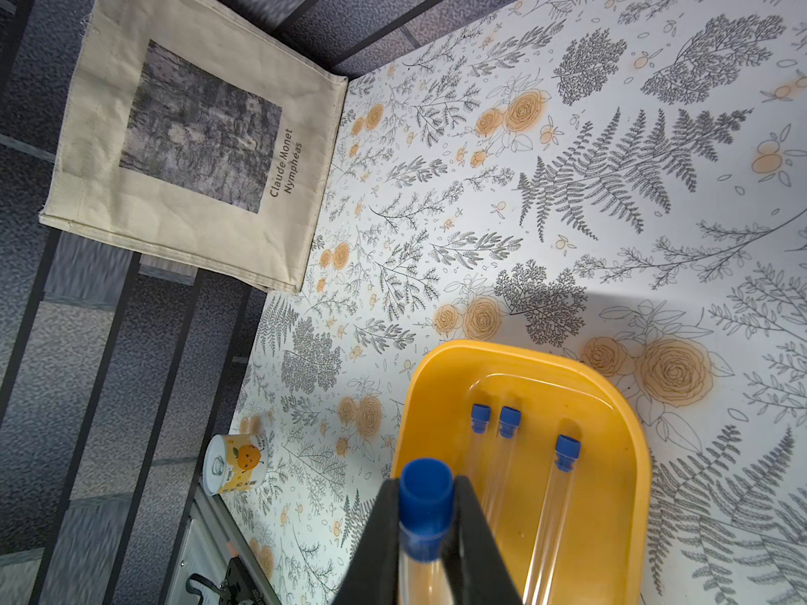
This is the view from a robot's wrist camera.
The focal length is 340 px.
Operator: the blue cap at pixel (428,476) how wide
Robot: 0.5 inches.
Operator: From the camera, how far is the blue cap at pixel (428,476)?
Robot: 3.4 inches.
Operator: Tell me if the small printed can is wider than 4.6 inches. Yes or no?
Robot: No.
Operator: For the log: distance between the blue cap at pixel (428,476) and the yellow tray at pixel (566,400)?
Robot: 7.7 inches.
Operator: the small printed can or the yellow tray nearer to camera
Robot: The yellow tray.
